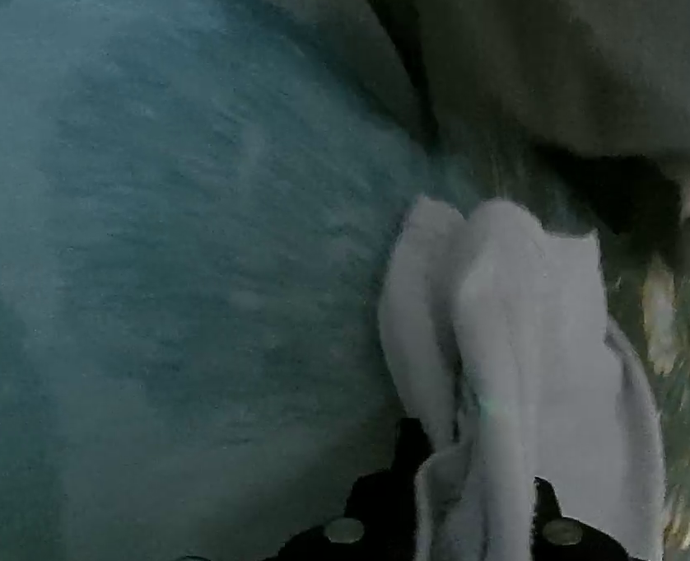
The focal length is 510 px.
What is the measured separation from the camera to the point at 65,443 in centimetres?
10.0

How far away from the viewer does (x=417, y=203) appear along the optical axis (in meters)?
0.165

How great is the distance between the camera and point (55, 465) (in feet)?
0.319

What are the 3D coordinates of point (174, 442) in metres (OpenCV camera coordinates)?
(-0.043, 0.039, 0.115)

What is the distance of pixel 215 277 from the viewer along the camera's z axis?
0.416 feet

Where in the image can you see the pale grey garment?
(503, 346)

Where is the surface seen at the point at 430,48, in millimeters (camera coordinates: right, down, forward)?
(22, -68, 136)

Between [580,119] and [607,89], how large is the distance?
1.4cm

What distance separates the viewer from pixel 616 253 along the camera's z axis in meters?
0.243

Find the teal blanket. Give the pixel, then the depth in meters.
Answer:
(67,181), 0.106 meters

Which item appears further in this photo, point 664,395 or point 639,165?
point 664,395

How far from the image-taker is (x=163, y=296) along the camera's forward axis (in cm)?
11.9

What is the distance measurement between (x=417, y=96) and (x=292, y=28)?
46 mm

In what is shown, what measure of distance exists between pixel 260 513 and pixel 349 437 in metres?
0.035

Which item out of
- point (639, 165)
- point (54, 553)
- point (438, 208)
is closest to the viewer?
point (54, 553)

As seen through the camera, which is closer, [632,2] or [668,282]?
[632,2]

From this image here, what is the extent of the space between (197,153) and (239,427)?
0.071m

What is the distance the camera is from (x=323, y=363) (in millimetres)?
142

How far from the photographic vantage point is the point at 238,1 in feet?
0.440
